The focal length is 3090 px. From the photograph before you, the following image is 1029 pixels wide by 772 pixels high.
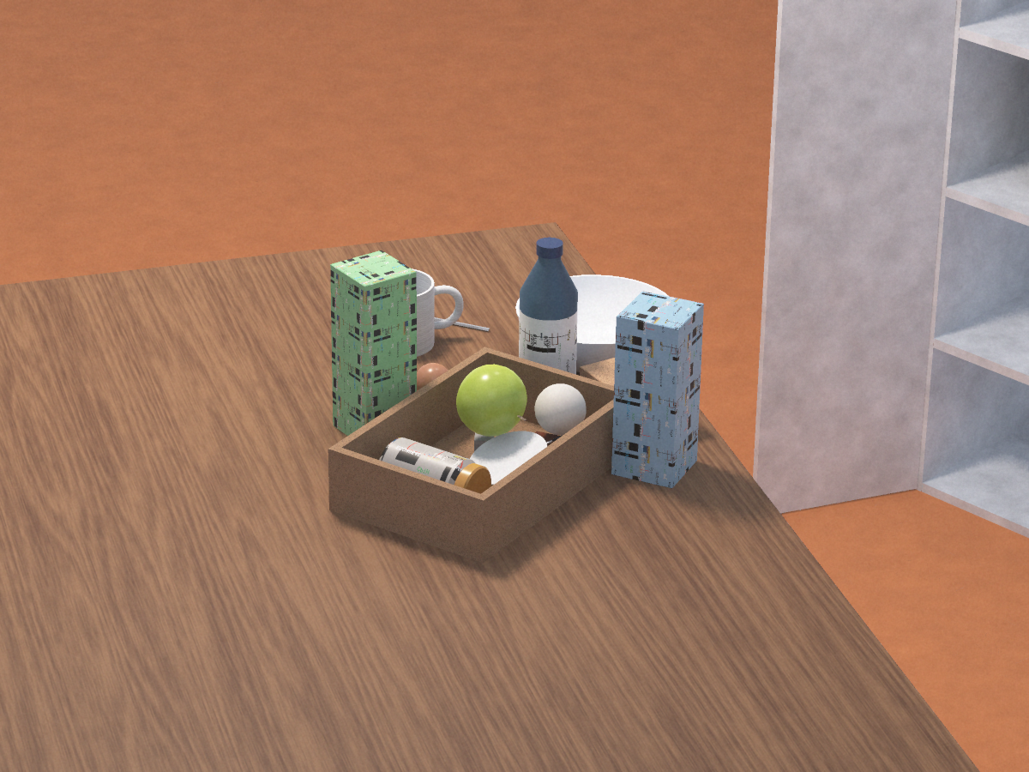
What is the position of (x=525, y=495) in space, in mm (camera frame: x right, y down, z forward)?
(11, 116, 3281)

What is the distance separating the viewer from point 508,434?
3408 mm

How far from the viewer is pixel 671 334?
330.9 cm

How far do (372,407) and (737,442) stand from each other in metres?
1.530

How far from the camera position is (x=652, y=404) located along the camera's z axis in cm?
335.6

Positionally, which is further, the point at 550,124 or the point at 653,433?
the point at 550,124

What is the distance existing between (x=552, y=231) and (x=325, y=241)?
1.598 meters

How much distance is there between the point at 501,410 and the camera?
3370 millimetres

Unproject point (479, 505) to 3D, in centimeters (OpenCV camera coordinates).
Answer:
(-3.6, 12.4, 321.4)

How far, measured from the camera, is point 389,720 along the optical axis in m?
2.973

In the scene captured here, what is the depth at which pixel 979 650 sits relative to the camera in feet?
14.232

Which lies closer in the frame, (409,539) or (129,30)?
(409,539)

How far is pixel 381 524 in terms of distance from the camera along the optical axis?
3.304 meters

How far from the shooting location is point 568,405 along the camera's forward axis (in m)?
3.383

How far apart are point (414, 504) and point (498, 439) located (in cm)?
17.9

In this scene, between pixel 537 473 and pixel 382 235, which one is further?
pixel 382 235

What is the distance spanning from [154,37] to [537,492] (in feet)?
11.034
